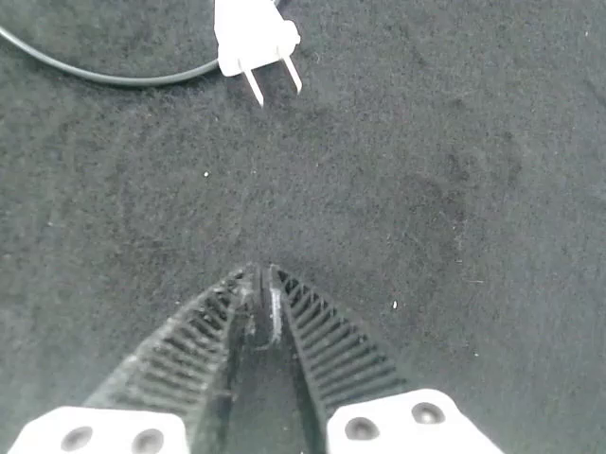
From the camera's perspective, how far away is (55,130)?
0.120 metres

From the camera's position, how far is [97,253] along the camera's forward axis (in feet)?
0.399

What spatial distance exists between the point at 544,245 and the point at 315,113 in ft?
0.348

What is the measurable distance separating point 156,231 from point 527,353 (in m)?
0.144

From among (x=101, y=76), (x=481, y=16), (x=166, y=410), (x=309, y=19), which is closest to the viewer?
(x=166, y=410)

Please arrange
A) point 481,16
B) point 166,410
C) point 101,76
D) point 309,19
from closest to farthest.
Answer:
point 166,410 < point 101,76 < point 309,19 < point 481,16

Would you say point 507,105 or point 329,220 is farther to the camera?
point 507,105

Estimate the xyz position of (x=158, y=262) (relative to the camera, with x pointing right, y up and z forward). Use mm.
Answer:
(-41, -12, 127)

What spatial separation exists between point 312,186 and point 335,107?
29mm

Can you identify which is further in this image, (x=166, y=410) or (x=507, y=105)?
(x=507, y=105)

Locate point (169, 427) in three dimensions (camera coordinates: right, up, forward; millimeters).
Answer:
(-21, -34, 72)

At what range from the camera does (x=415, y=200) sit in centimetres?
15.4

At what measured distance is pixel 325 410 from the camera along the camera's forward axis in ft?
0.261

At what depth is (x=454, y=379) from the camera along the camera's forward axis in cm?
15.6

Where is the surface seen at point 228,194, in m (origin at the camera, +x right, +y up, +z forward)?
(-0.021, 0.008, 0.134)

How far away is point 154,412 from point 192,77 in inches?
3.80

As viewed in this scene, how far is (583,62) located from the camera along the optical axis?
0.183m

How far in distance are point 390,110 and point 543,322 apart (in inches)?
4.04

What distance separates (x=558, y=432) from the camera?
16.9 centimetres

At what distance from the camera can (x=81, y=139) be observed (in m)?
0.122

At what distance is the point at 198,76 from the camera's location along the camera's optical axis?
0.133 meters

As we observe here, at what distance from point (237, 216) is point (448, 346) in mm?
89
